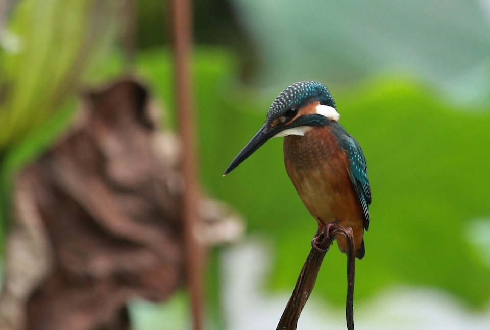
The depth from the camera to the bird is 502 mm.
